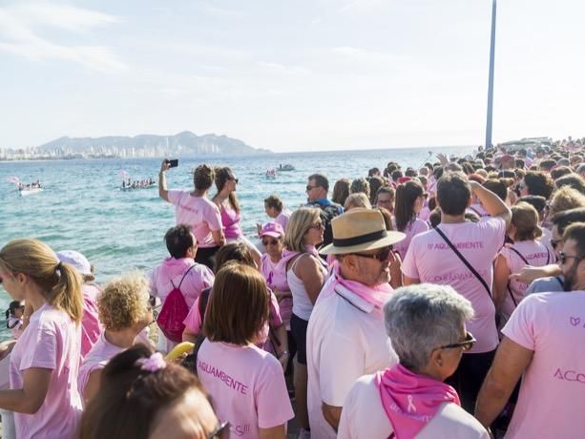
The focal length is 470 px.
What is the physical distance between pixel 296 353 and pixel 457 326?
2.44 meters

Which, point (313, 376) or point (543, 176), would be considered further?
point (543, 176)

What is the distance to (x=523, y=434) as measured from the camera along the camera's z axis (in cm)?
231

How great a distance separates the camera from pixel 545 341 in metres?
2.11

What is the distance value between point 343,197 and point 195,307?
13.2 feet

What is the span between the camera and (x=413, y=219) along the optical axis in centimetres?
518

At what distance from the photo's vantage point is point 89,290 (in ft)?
11.9

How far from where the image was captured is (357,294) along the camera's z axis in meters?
2.43

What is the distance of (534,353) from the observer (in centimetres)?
219

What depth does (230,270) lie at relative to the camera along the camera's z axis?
2.60m

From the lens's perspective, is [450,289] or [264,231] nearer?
[450,289]

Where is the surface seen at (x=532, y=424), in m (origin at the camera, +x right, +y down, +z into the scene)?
(1.15, 0.98, 2.28)

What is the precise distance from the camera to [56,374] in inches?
98.1

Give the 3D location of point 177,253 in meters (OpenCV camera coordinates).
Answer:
(-1.02, 0.30, 4.14)

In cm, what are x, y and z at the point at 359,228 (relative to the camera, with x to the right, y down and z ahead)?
(37, 5, 264)

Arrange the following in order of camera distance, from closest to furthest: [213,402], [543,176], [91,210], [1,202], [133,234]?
[213,402] < [543,176] < [133,234] < [91,210] < [1,202]

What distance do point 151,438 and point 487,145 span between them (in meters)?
25.0

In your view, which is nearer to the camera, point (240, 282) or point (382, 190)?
point (240, 282)

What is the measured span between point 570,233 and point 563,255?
0.37 feet

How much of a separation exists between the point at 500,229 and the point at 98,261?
15990mm

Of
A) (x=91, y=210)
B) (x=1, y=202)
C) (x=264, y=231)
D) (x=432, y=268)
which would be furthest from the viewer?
(x=1, y=202)

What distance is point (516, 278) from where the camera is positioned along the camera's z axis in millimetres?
3136

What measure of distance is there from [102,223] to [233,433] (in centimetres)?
2579
